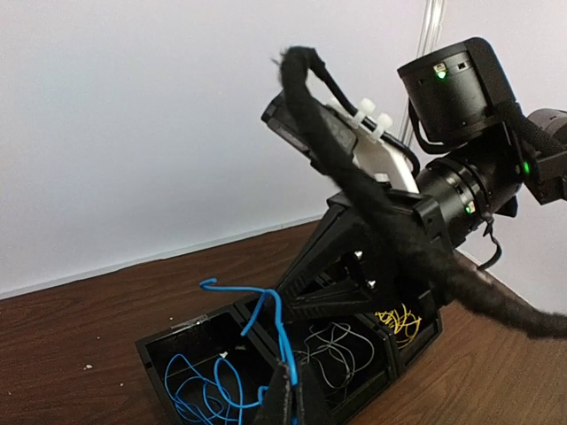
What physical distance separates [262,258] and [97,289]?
0.293 metres

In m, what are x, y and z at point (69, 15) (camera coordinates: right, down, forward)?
(-0.289, -0.269, 0.249)

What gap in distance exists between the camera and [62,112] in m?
0.310

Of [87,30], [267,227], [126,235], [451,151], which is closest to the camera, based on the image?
[451,151]

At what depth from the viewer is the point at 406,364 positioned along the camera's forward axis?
1.068 ft

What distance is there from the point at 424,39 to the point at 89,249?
0.851 m

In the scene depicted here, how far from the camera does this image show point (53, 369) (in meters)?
0.268

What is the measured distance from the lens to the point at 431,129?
181 millimetres

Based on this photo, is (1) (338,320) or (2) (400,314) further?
(2) (400,314)

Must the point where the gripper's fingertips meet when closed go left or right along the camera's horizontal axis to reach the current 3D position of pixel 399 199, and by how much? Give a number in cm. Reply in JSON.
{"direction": "right", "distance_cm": 5.8}

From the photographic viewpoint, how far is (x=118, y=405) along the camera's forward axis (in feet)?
0.849

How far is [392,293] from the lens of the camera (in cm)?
16.7

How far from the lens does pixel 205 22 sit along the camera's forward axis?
14.12 inches

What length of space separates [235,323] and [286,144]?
0.359 m

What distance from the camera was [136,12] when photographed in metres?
0.299

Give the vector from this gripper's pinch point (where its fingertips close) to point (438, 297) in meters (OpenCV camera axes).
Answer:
(0.080, -0.011, 0.053)

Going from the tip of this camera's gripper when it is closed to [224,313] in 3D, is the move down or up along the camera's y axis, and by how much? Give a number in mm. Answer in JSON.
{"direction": "down", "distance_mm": 50}

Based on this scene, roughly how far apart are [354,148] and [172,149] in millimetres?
355

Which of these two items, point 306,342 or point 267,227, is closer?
point 306,342

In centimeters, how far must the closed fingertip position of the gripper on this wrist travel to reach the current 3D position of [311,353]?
29.8

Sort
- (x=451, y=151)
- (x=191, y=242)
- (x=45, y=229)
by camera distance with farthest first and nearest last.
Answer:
(x=191, y=242)
(x=45, y=229)
(x=451, y=151)

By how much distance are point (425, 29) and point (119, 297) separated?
854 millimetres

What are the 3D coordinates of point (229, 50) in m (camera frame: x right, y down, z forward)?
(-0.096, -0.264, 0.404)

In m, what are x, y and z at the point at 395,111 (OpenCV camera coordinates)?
(0.257, -0.272, 0.670)

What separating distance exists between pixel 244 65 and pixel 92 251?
40.5 centimetres

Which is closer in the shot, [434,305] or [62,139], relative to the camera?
[434,305]

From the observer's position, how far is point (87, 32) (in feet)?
0.905
